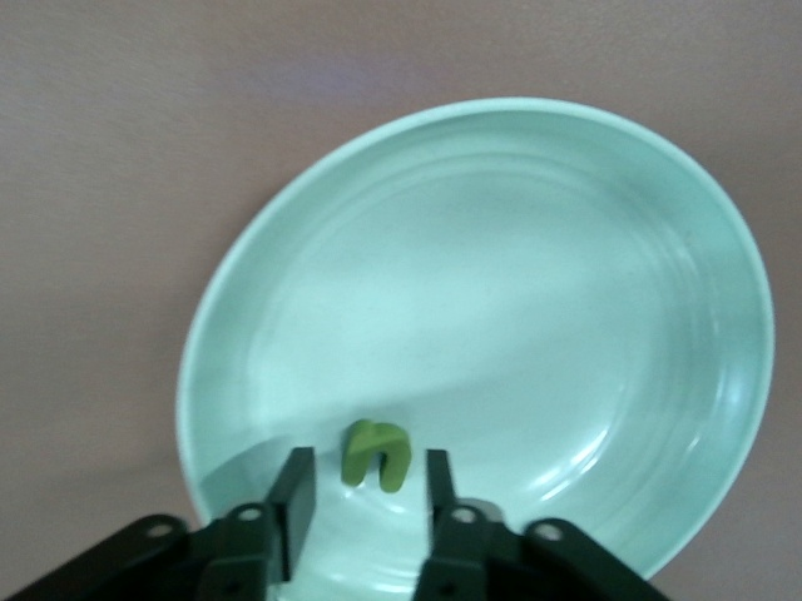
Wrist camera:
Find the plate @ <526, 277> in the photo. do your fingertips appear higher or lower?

lower

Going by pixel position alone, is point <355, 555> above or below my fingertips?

below

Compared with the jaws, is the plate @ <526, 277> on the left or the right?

right

